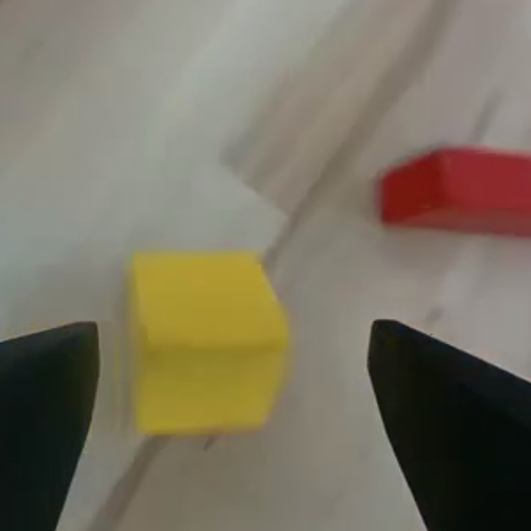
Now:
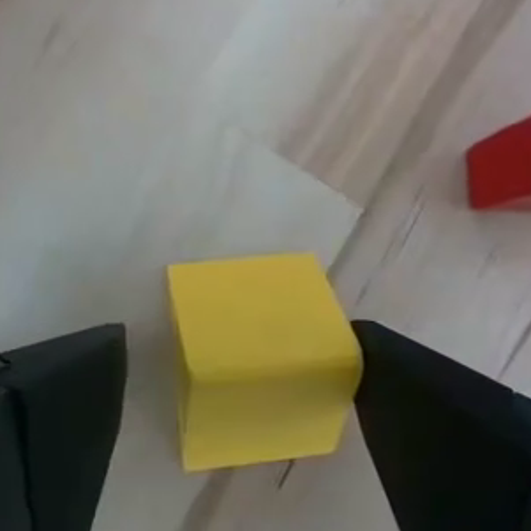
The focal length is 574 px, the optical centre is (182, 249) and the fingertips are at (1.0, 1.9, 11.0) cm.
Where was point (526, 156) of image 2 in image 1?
[427, 182]
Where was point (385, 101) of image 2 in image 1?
[312, 134]
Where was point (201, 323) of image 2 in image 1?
[162, 304]
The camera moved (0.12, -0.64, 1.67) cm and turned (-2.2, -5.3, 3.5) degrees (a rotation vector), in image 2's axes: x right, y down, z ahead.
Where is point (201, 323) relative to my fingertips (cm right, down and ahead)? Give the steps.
Match in image 1: (162, 304)
Lens distortion: small
Without the rotation = (162, 304) rotated by (2.2, 5.3, -3.5) degrees = (218, 281)
Disparity in y = 281 - 323 = -42 px
Pixels from centre = 281 - 249 = 32 px
Depth = (focal length * move down - pixels from centre * move ahead) / disparity = (574 * (-0.64) - 32 * 1.67) / (-42) = (-367.36 - 53.44) / (-42) = -420.8 / (-42) = 10.0 cm
Right of the camera = (x - centre x) * depth / focal length = (201 - 182) * 10.0 / 574 = 0.3 cm
Down from the camera = (y - centre y) * depth / focal length = (323 - 249) * 10.0 / 574 = 1.3 cm
From the fingertips = (right, down, depth) - fingertips = (0.3, 1.3, 10.0) - (1.0, 1.9, 11.0) = (-0.7, -0.6, -1.0) cm
Would the fingertips close on that exact spot? yes
